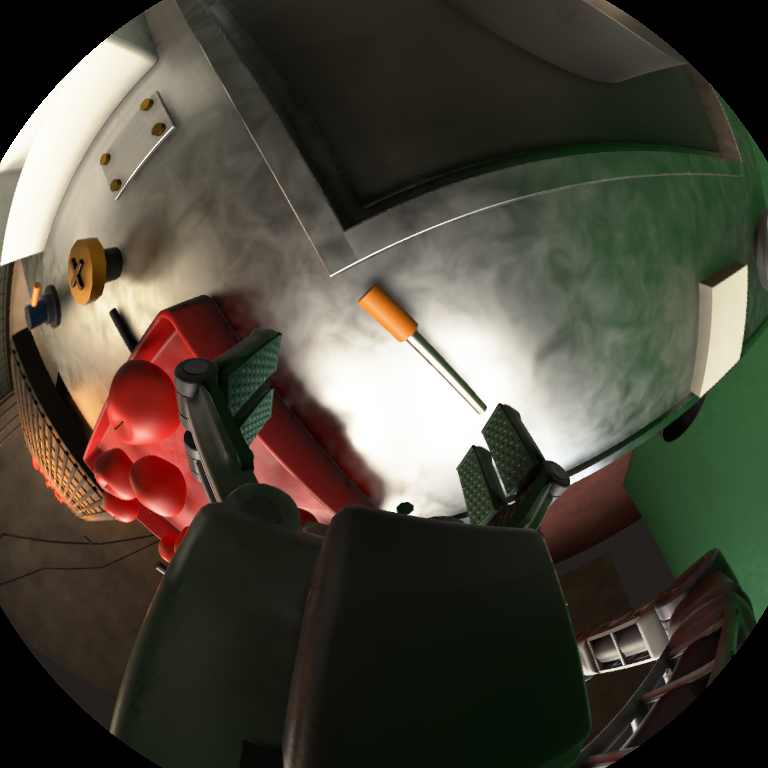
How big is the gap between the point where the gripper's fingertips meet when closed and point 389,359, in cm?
17.5

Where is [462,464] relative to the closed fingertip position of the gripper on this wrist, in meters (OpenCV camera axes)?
(0.048, 0.034, 0.012)

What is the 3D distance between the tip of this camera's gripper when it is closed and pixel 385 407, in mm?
202

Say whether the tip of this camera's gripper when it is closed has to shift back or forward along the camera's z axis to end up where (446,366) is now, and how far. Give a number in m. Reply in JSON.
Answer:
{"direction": "forward", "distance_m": 0.152}

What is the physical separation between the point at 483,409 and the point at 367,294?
7.68 inches

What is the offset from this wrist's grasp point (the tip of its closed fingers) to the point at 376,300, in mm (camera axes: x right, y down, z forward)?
(-5, -93, 110)

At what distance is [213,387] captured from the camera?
0.07 m

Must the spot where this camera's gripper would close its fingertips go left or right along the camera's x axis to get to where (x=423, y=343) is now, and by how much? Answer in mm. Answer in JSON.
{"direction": "right", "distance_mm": 43}

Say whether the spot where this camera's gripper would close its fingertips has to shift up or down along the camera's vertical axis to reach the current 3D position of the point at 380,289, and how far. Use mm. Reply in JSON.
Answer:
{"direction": "up", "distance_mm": 105}

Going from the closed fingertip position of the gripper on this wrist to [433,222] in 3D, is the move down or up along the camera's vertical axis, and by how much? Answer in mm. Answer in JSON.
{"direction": "up", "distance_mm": 141}

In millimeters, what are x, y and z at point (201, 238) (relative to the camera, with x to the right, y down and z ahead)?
(-220, -175, 236)

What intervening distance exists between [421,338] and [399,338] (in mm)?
24

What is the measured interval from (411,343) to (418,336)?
1.0 cm

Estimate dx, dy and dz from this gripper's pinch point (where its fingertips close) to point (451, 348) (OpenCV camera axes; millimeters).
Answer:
(79, -54, 160)

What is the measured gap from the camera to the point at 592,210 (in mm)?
200

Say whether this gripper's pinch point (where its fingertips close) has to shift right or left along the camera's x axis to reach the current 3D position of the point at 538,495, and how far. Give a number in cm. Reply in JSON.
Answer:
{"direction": "right", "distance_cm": 5.4}

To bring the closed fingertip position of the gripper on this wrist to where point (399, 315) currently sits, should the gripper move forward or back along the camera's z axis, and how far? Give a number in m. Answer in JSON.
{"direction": "forward", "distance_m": 0.119}

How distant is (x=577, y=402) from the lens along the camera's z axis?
1.060 feet

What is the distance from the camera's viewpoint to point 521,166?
0.491ft

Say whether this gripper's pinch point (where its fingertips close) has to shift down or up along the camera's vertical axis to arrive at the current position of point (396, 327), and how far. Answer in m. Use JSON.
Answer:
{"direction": "up", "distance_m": 0.069}
